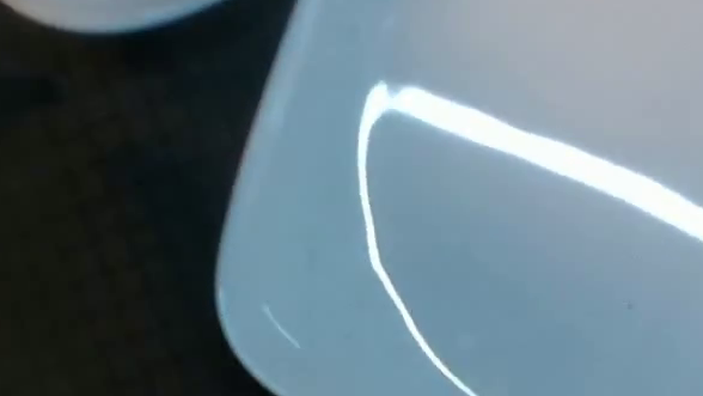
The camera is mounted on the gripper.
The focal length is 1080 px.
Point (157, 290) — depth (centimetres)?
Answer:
32.1
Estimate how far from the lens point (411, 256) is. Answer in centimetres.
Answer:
31.8
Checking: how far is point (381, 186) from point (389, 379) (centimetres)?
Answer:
5.7
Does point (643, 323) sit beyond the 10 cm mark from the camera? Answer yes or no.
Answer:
yes
